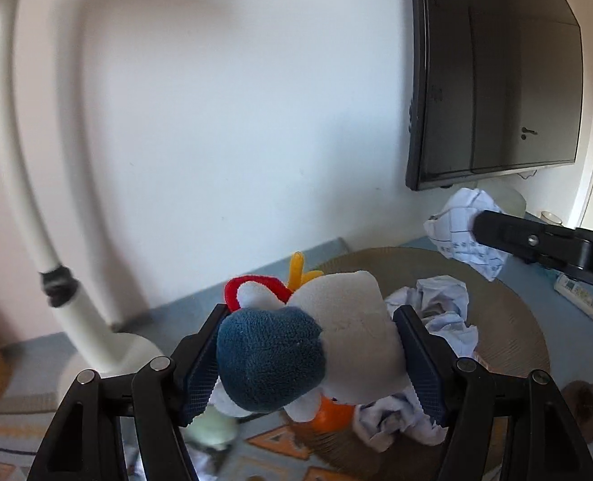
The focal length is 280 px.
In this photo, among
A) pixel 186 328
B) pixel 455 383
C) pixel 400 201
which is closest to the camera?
pixel 455 383

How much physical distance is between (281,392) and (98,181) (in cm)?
25.4

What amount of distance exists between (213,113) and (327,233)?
8.41 inches

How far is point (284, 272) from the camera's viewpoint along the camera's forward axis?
36.4cm

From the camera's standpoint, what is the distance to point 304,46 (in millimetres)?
237

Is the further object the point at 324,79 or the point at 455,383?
the point at 324,79

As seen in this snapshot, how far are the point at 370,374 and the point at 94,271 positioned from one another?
30.0 centimetres

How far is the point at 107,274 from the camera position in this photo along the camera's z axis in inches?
10.22

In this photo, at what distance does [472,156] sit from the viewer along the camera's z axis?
0.297 meters

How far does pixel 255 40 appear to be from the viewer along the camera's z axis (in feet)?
0.707

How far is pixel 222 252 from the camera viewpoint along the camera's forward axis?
1.031 feet

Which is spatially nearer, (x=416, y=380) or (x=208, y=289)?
(x=416, y=380)

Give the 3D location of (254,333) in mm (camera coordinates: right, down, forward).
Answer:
(-13, 29, 84)

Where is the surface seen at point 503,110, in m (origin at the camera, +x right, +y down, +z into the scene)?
(0.307, -0.195, 0.293)

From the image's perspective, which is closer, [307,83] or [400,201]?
[307,83]

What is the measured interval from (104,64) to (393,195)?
402 mm

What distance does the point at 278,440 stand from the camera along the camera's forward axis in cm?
20.5

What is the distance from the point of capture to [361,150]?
0.331m

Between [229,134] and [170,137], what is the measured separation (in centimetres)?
5.9

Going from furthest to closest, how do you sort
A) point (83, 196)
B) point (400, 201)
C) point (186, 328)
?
point (400, 201), point (186, 328), point (83, 196)

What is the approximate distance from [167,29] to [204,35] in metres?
0.037

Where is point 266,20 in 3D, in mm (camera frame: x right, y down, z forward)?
(-33, -215, 208)

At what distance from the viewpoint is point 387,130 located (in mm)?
334
